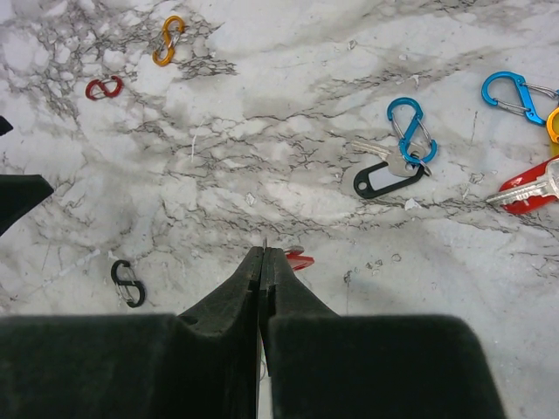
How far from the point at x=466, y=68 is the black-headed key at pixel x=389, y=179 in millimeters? About 90 millimetres.
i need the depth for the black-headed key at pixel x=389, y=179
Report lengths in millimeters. About 239 millimetres.
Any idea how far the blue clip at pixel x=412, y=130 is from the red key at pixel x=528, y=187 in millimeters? About 77 millimetres.
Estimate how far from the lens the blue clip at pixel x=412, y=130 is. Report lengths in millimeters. About 232 millimetres.
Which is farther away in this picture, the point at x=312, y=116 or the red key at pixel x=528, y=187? The point at x=312, y=116.
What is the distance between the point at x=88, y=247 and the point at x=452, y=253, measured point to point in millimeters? About 331 millimetres.
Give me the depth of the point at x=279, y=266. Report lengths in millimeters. About 115 millimetres.
